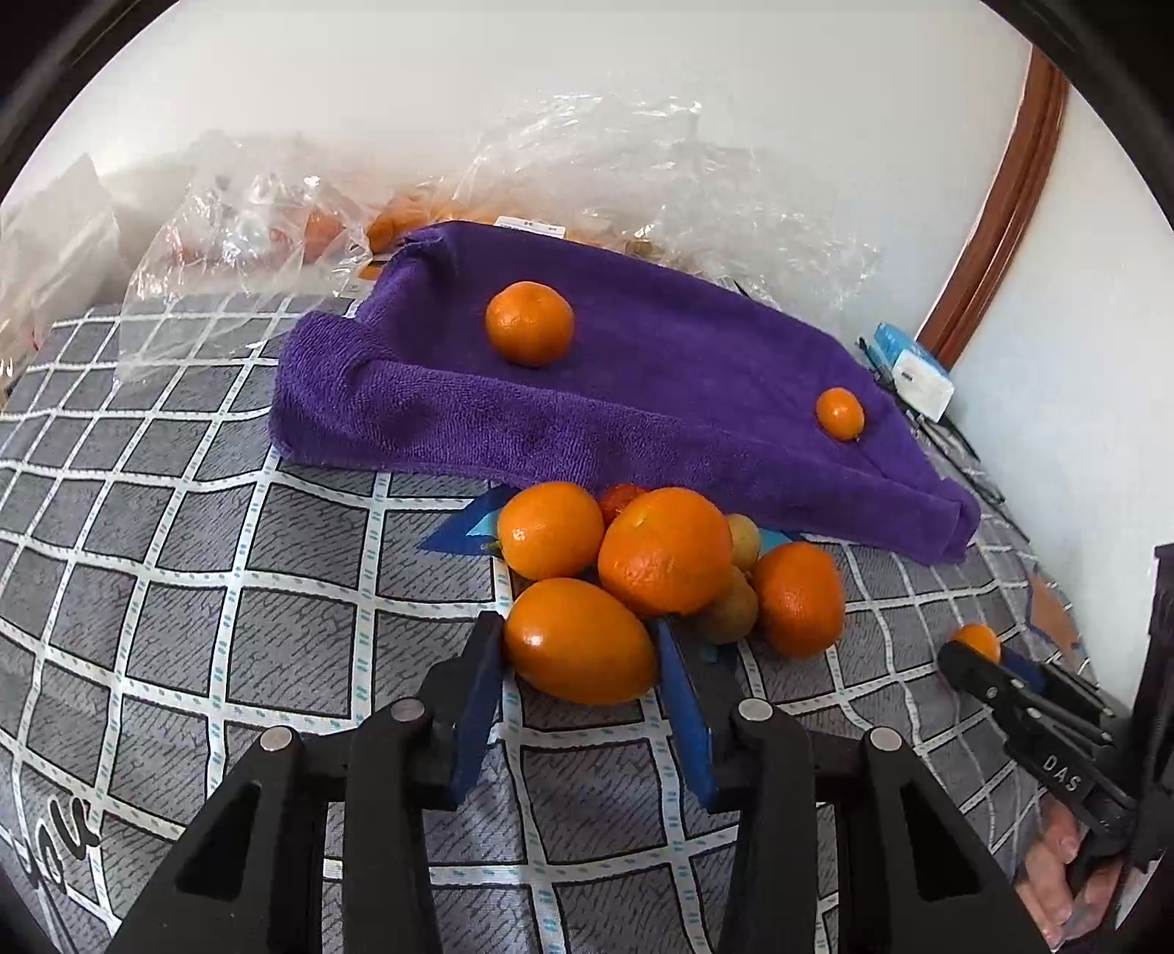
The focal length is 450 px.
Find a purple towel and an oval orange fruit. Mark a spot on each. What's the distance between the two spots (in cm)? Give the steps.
Purple towel: pixel (682, 382), depth ~ 24.5 cm
Oval orange fruit: pixel (577, 643), depth ~ 10.3 cm
Offset across the image ~ 11.9 cm
Depth offset = 24.5 - 10.3 = 14.2 cm
Distance = sqrt(offset across the image**2 + depth offset**2) = sqrt(11.9**2 + 14.2**2) = 18.5 cm
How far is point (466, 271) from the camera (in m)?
0.248
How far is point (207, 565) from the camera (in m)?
0.106
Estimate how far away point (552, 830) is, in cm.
9.2
